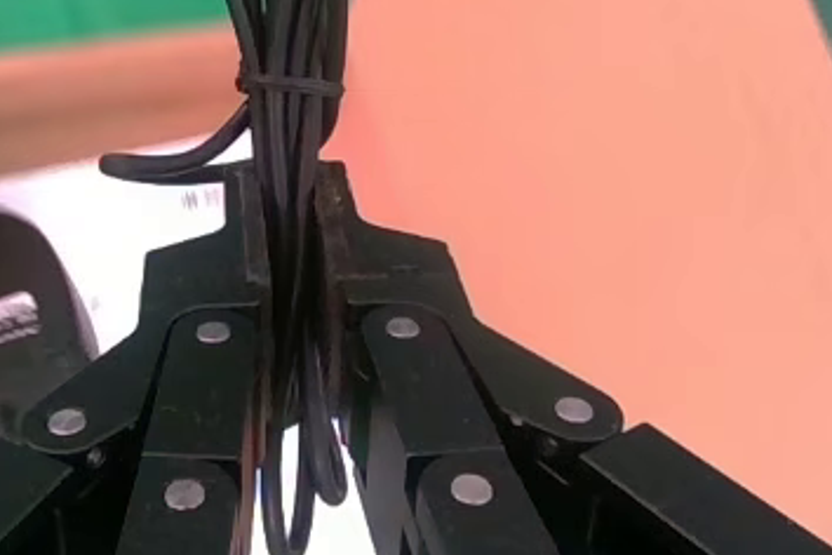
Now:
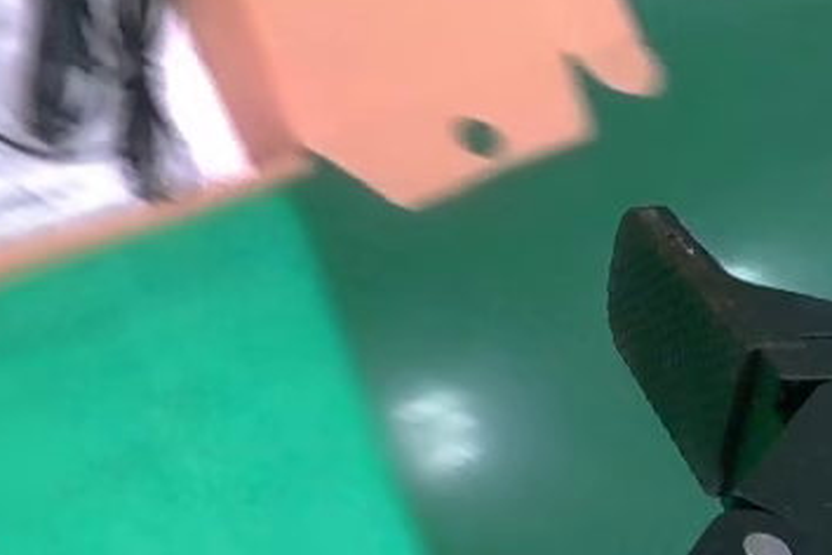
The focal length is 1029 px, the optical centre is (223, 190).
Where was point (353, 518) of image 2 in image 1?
out of view
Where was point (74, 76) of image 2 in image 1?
out of view
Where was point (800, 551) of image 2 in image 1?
on the gripper
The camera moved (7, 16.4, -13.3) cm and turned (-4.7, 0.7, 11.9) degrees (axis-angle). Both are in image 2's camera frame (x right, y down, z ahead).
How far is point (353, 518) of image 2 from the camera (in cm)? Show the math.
Match in image 1: out of view, so can't triangulate
Depth by eye ≈ 48.7 cm
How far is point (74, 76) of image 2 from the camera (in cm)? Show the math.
Match in image 1: out of view, so can't triangulate
Depth by eye ≈ 49.0 cm
